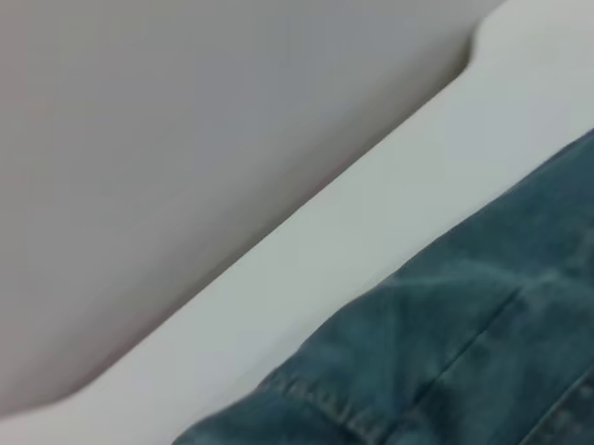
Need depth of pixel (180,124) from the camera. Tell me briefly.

Around 37.8 cm.

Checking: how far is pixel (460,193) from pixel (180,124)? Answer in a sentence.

I get 16.2 cm.

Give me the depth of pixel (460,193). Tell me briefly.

44.4 cm, roughly.

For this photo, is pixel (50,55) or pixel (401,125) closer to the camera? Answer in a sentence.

It looks like pixel (50,55) is nearer.

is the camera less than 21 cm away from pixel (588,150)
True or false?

false

